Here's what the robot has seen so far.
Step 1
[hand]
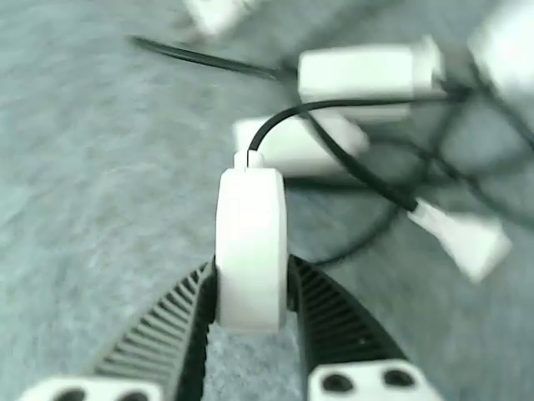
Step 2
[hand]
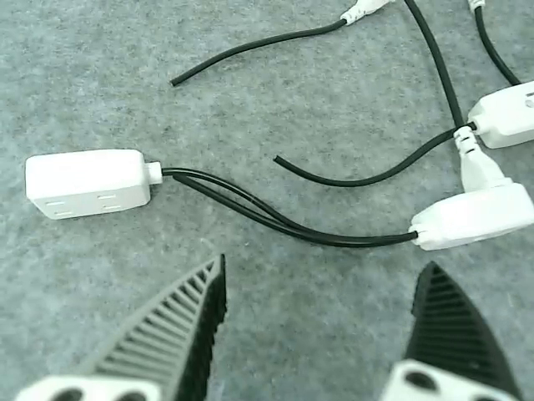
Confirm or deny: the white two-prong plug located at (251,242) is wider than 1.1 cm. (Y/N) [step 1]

Y

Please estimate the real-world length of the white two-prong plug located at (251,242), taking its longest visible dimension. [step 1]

6.2 cm

